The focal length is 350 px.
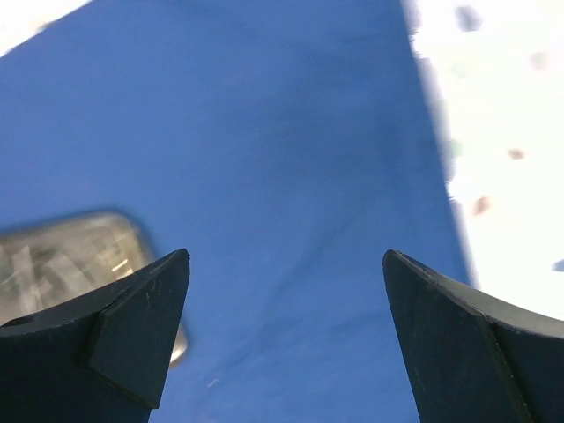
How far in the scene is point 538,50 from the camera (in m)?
0.199

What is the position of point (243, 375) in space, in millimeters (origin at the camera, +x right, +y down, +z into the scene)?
(-43, 150, 325)

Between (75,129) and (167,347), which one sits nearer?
(167,347)

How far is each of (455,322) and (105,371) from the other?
3.37 inches

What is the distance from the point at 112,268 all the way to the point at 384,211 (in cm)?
23.7

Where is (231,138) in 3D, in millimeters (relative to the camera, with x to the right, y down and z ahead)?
(-41, -56, 248)

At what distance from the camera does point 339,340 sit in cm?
29.5

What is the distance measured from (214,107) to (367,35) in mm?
111

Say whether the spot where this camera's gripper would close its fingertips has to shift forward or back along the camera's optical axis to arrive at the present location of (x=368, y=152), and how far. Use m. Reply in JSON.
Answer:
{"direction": "forward", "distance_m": 0.085}

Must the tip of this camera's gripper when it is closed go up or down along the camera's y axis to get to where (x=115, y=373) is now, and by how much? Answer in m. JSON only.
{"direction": "down", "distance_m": 0.021}

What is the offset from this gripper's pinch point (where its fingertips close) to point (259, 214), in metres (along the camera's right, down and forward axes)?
(-0.021, -0.020, 0.116)

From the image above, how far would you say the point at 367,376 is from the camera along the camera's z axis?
0.303 m

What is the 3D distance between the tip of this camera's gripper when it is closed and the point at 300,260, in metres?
0.125

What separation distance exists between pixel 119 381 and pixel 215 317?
8.87 inches

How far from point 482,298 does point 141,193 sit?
0.253 metres

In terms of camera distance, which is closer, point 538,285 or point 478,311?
point 478,311

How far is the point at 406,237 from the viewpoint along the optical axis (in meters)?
0.251

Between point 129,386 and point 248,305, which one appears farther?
point 248,305

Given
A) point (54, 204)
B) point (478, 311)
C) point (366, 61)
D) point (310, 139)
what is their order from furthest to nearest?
point (54, 204), point (310, 139), point (366, 61), point (478, 311)

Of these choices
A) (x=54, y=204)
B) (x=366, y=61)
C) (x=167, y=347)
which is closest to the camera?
(x=167, y=347)

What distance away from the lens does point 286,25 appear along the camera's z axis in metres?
0.215

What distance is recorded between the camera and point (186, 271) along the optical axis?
14.5 centimetres

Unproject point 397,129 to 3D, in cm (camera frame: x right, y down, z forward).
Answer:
(7.1, -5.8, 22.6)

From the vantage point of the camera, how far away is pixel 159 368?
0.114 m

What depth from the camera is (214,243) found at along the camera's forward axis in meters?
0.282

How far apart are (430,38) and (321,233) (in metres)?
0.145

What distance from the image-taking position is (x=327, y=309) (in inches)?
11.23
